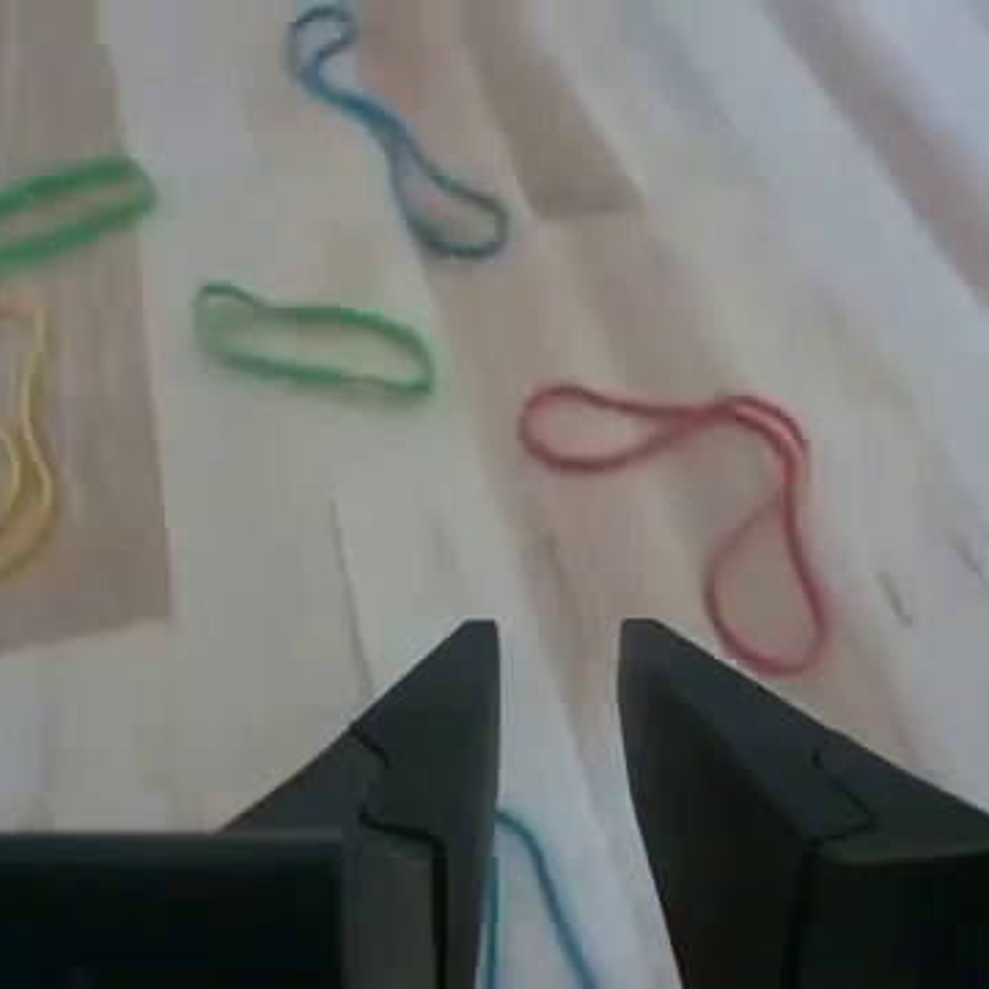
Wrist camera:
Q: State whether the red strip @ (737, 410) appears left or right of the gripper.
A) right
B) left
A: A) right
Q: Along the tool's pointing axis, how far past the tip is the red strip @ (737, 410)?
A) 35.0 cm
B) 7.5 cm
C) 16.2 cm
D) 3.5 cm
A: C) 16.2 cm
